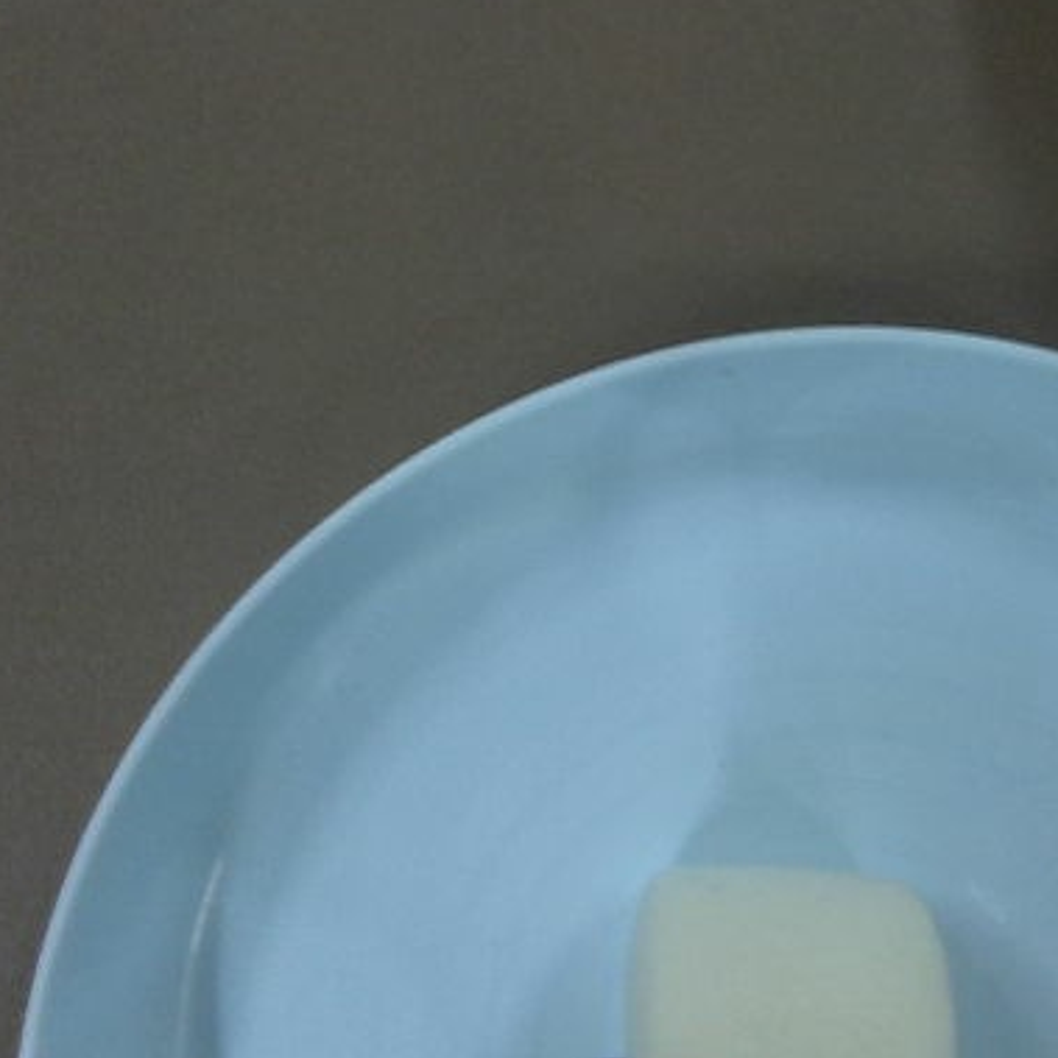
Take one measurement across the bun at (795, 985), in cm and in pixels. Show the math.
True size ≈ 3.1 cm
Opposite edges: (635, 985), (947, 985)
Size in the image = 947 - 635 = 312 px
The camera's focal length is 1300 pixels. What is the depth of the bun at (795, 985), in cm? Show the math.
Depth = focal length * true size / size in the image = 1300 * 3.1 / 312 = 12.9 cm
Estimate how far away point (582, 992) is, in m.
0.161
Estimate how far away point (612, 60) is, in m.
0.166
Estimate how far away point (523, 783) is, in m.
0.161
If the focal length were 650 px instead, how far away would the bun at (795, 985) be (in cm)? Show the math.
Depth = focal length * true size / size in the image = 650 * 3.1 / 312 = 6.5 cm
